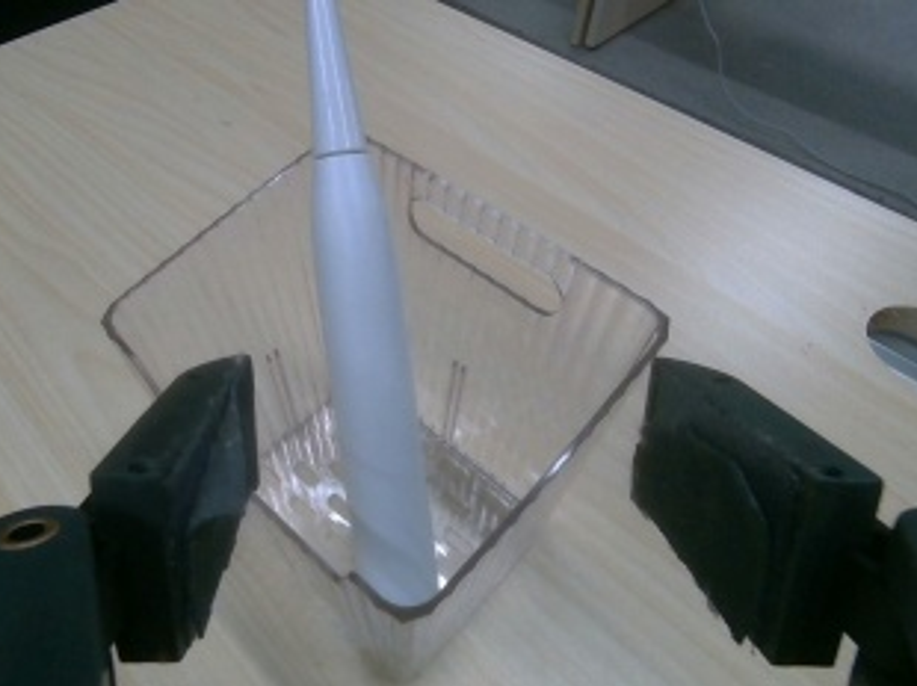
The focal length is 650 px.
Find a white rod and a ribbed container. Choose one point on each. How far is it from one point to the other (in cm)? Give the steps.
White rod: pixel (353, 249), depth: about 17.2 cm
Ribbed container: pixel (536, 335), depth: about 18.0 cm
Offset in the image plane: about 5.6 cm
Depth offset = 18.0 - 17.2 = 0.8 cm
Total distance = sqrt(offset in the image plane^2 + depth offset^2) = sqrt(5.6^2 + 0.8^2) = 5.7 cm
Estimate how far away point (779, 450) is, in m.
0.070
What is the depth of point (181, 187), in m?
0.352
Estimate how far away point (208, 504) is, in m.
0.078
